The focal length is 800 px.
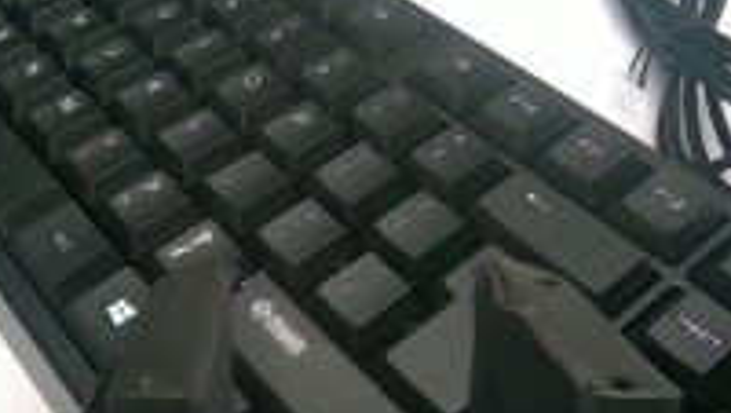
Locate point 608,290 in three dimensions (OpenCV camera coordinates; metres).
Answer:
(0.044, 0.016, 0.150)

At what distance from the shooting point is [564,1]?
0.253 m

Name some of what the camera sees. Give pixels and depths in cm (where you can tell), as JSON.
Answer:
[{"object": "coiled cable", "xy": [699, 63]}, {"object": "keys", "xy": [254, 85], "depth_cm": 18.9}]

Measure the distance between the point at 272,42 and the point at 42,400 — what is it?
102 millimetres

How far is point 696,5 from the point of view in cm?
24.4

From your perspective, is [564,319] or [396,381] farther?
[396,381]

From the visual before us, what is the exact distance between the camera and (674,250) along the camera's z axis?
0.519 ft

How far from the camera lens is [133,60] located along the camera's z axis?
0.649 ft

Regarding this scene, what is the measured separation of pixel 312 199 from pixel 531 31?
109mm

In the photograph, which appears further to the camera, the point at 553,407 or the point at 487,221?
the point at 487,221

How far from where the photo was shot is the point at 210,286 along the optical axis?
3.61 inches

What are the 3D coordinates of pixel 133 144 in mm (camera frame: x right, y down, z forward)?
(-53, -14, 178)

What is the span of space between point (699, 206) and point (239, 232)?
3.61 inches

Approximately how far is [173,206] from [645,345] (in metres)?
0.095

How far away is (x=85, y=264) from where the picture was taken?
0.510ft

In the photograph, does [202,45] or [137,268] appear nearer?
[137,268]

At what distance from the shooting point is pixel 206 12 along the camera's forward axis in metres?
0.214

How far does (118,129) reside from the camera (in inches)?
7.12
